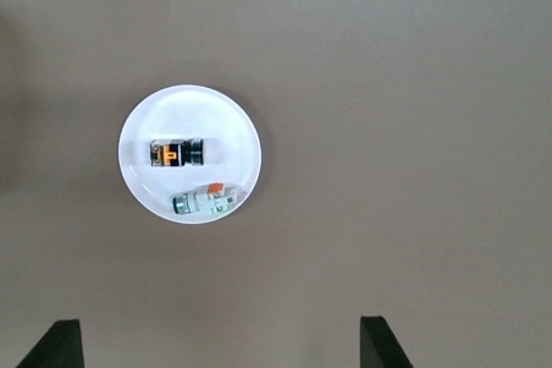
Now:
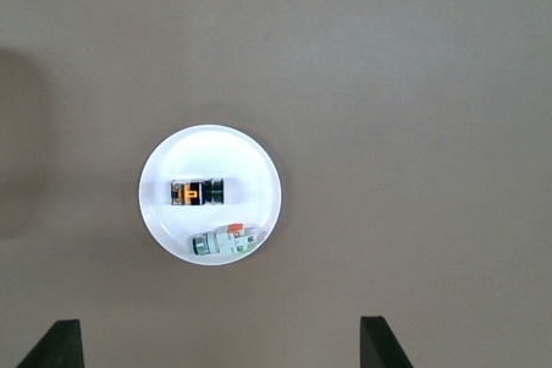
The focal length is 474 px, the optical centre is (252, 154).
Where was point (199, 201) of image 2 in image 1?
[178, 162]
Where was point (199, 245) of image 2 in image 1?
[179, 204]
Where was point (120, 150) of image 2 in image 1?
[98, 109]
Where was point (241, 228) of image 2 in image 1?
[221, 188]
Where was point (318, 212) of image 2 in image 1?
[298, 172]
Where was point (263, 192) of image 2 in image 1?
[243, 152]
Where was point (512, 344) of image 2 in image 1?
[483, 299]
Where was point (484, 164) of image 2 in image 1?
[467, 126]
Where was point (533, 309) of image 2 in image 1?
[505, 267]
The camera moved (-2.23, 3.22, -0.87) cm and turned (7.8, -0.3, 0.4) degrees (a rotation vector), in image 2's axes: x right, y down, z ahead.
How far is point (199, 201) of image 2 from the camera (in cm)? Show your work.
Same point in image 1: (178, 162)
Lens distortion: small
With the camera's turn undone = (178, 162) rotated by (-7.8, 0.3, -0.4) degrees = (180, 228)
Disparity in y = 228 − 201 = 27 px
Pixels from centre = 228 − 154 = 74 px
Depth = (focal length × move down − pixels from centre × move ahead) / disparity = (474 × 3.22 − 74 × (-0.87)) / 27 = (1526.28 − (-64.38)) / 27 = 1590.66 / 27 = 58.9 cm
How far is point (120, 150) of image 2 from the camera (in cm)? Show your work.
Same point in image 1: (98, 109)
Lens distortion: small
With the camera's turn undone = (98, 109) rotated by (-7.8, 0.3, -0.4) degrees = (101, 175)
Disparity in y = 175 − 150 = 25 px
Pixels from centre = 175 − 154 = 21 px
Depth = (focal length × move down − pixels from centre × move ahead) / disparity = (474 × 3.22 − 21 × (-0.87)) / 25 = (1526.28 − (-18.27)) / 25 = 1544.55 / 25 = 61.8 cm
